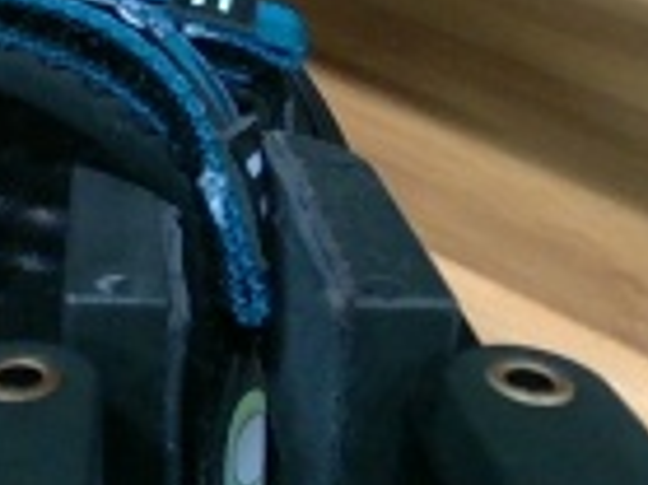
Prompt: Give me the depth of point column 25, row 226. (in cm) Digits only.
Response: 10.1

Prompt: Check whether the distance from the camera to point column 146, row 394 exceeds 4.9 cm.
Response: yes

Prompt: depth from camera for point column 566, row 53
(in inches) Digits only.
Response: 11.9

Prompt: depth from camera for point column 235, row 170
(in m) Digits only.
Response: 0.091

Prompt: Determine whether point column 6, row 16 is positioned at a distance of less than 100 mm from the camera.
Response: yes

